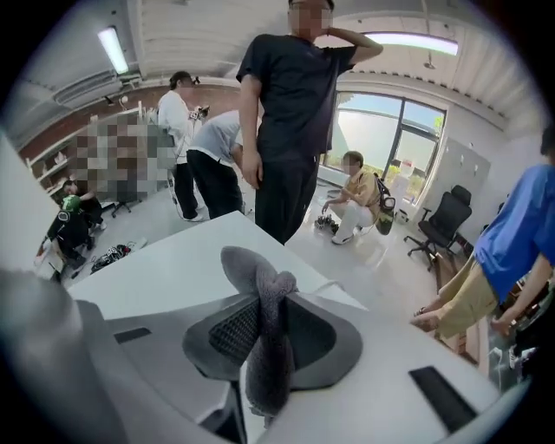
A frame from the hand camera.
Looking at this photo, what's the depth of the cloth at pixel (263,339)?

9.3 centimeters.

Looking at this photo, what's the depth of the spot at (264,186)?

53.2 centimeters.

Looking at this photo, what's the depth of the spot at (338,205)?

153.1 centimeters.

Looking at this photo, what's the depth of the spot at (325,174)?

318.9 centimeters.

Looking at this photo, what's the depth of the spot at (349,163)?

121.7 centimeters.

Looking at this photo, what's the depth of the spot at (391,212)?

116.6 centimeters.

